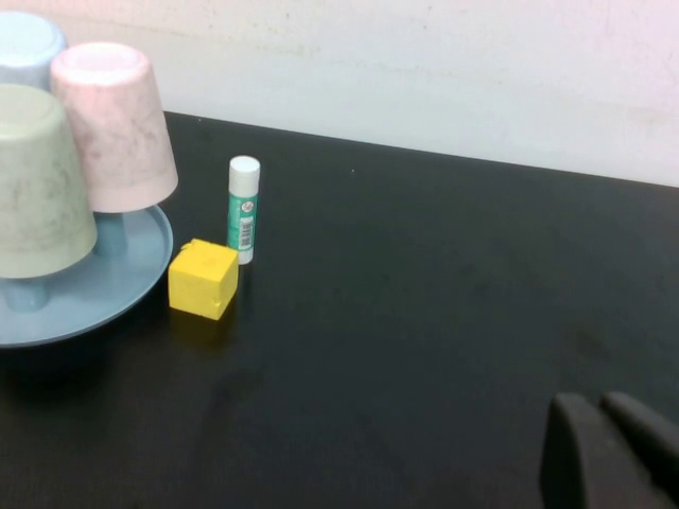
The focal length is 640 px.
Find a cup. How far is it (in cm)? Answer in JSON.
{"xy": [48, 232], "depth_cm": 28.7}
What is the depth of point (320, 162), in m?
0.477
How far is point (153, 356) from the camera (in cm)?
31.9
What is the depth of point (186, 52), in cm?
50.3
